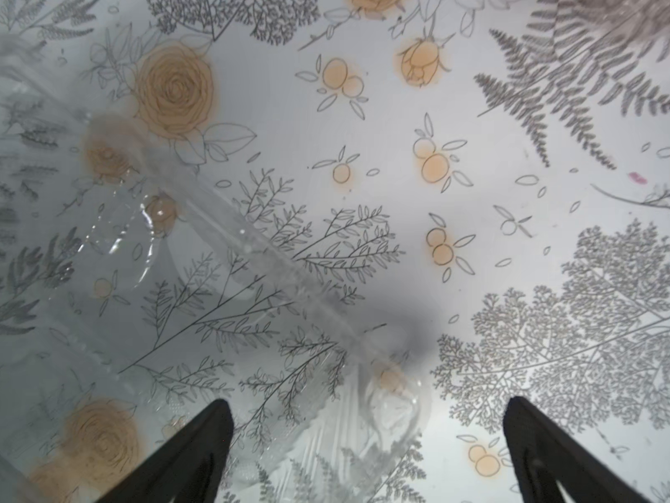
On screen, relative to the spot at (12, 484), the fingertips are higher.
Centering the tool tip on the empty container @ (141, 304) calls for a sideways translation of 112 millimeters left.
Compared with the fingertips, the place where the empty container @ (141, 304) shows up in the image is higher.
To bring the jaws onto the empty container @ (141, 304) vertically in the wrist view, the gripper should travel 1 millimeter up.
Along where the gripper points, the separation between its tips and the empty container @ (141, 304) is 53 millimeters.
